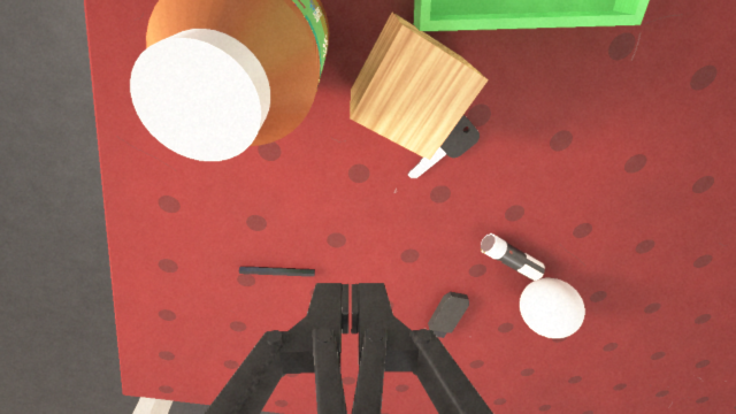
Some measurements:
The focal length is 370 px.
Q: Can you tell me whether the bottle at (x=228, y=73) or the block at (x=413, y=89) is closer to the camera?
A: the bottle
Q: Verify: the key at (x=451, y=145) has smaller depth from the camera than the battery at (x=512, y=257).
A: yes
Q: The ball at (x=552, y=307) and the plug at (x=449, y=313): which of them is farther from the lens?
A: the plug
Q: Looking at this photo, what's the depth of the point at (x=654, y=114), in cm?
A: around 21.3 centimetres
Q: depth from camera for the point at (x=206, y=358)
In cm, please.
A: around 32.5 centimetres
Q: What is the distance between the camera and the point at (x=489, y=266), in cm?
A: around 27.5 centimetres
